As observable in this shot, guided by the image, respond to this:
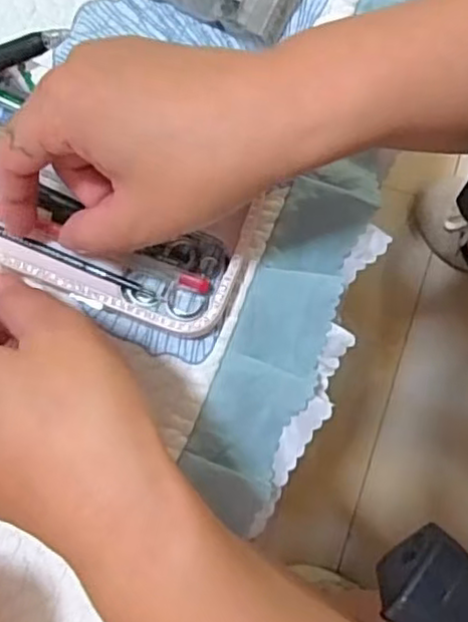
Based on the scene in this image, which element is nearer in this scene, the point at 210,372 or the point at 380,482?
the point at 210,372

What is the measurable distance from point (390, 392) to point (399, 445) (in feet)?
0.203

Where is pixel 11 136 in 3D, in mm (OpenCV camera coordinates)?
(-84, -66, 249)

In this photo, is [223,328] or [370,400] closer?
[223,328]

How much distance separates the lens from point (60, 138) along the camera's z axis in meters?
0.241

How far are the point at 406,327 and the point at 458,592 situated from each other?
584 millimetres

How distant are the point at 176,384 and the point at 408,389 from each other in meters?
0.529

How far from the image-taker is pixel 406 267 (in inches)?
30.66

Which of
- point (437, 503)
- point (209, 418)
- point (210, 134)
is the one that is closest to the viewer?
point (210, 134)

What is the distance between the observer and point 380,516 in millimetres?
767

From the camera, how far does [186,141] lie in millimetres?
228

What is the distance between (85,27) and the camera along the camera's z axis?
1.088ft

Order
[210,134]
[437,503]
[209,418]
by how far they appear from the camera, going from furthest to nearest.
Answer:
[437,503] → [209,418] → [210,134]

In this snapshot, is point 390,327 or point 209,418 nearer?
point 209,418

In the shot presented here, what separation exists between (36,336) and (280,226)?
137 mm

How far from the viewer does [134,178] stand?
240mm

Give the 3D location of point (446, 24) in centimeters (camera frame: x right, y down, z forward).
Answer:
(7.4, -10.0, 22.9)

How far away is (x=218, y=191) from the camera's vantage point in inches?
9.44

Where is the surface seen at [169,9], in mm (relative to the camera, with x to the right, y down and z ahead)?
(-33, -153, 333)

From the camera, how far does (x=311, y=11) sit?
33.2 cm

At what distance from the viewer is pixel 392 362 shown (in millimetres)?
782

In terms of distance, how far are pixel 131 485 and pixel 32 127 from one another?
0.437ft

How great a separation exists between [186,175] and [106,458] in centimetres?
10.0
